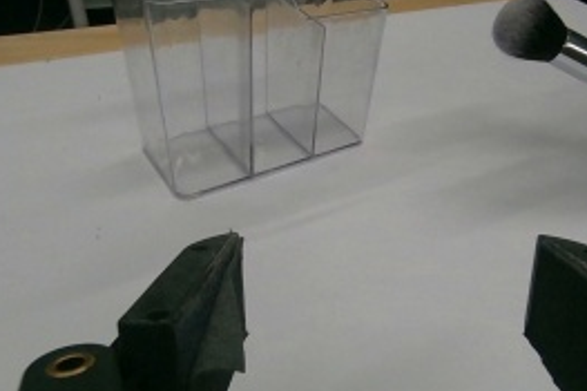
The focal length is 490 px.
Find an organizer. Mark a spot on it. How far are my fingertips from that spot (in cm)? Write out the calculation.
Where the fingertips would meet: at (381, 278), depth ≈ 11.4 cm
Organizer: at (251, 50), depth ≈ 22.3 cm
Forward = object depth − fingertip depth = 22.3 − 11.4 = 10.9 cm
Right of the fingertips ≈ -5.0 cm
Down from the fingertips ≈ -9.8 cm
Distance = √(forward² + right² + down²) = √(10.9² + (-5.0)² + (-9.8)²) = 15.5 cm
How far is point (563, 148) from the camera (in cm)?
34.6
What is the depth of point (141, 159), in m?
0.280
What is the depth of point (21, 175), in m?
0.258
